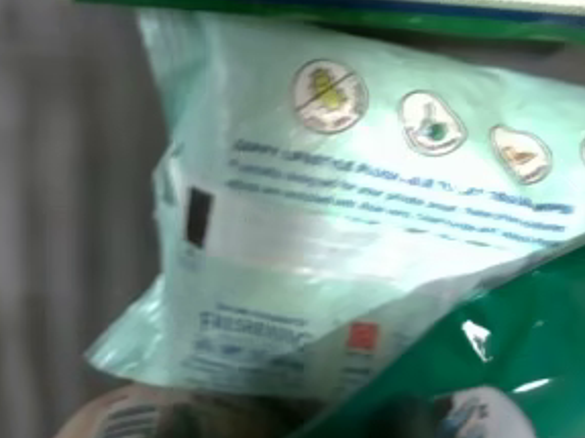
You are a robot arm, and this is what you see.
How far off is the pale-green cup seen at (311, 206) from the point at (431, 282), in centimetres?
not in the image
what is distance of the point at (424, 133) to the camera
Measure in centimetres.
11.2 centimetres
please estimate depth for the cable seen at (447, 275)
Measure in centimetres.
cable not found
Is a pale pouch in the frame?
yes
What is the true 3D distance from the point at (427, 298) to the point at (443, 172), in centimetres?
2.3 centimetres
